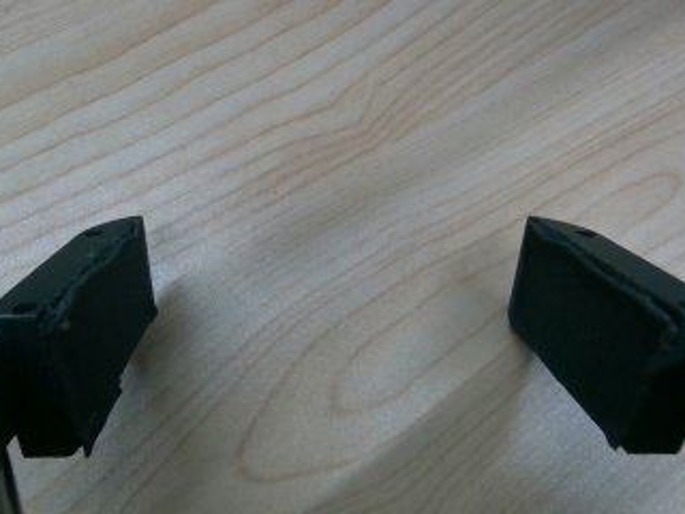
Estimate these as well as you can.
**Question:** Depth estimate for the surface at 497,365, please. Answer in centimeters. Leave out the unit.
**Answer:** 11.8

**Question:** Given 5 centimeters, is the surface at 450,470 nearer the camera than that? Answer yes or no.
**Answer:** No

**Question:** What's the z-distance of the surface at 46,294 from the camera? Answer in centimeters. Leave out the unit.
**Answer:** 6.3

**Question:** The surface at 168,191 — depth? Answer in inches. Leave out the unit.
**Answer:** 4.9

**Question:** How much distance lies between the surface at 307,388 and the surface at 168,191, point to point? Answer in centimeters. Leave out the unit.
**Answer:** 6.5

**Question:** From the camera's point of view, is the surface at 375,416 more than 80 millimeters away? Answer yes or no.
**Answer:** Yes

